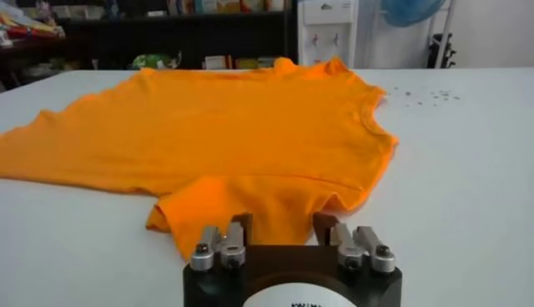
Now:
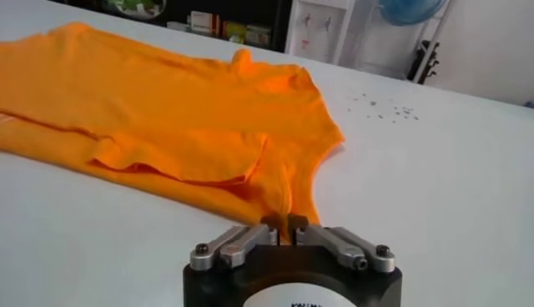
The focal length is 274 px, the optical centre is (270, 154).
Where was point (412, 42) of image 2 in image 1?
[423, 39]
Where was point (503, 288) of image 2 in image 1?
out of view
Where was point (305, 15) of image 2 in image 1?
[313, 36]
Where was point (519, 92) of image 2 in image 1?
out of view
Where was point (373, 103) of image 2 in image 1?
[408, 94]
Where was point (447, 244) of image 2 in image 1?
out of view
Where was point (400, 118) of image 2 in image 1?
[440, 101]
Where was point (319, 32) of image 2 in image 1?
[329, 48]
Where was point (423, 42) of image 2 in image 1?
[434, 36]
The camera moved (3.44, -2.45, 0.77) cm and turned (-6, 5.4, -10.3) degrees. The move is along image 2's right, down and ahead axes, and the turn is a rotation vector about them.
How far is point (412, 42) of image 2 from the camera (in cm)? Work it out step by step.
Same point in image 1: (423, 39)
Lens distortion: small
Corrected for the turn = (423, 39) rotated by (6, -5.4, 10.3) degrees = (417, 38)
Parallax in x = 417 - 412 = 5 px, too small to triangulate
Depth ~ 164.9 cm
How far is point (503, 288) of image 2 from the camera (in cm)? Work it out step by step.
Same point in image 1: out of view, so can't triangulate
Depth ~ 21.7 cm
